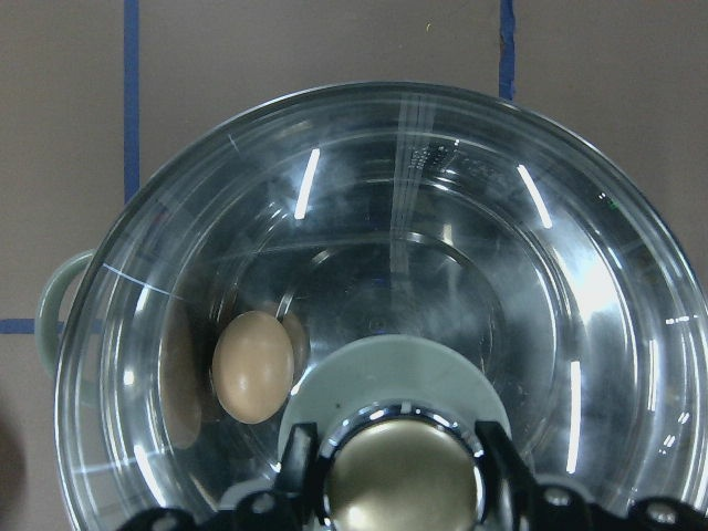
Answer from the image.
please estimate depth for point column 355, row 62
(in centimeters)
About 33.2 centimeters
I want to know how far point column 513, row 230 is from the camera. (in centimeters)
About 26.6 centimeters
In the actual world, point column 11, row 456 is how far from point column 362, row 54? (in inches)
About 14.0 inches
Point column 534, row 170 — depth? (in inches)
About 8.5 inches
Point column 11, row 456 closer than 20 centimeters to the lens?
No
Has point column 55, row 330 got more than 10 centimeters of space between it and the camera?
Yes
